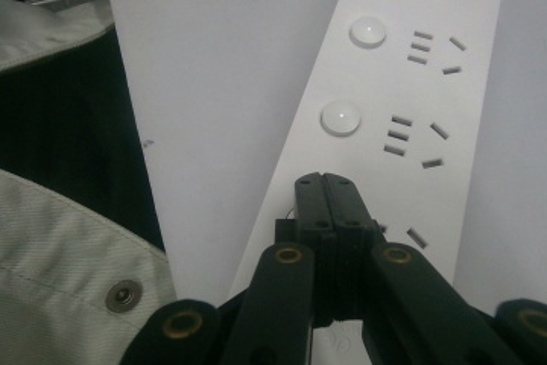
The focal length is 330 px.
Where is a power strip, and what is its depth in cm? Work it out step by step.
Position in the image: (385, 125)
Edges: (289, 134), (472, 164)
Size in pixels = sqrt((472 - 289)^2 + (164 - 134)^2) = 185 px
Physical size ≈ 6.7 cm
Distance = focal length * physical size / size in pixels = 330 * 6.7 / 185 = 12.0 cm
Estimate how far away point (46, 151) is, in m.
0.174
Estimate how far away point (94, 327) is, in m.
0.163
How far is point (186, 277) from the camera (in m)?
0.134
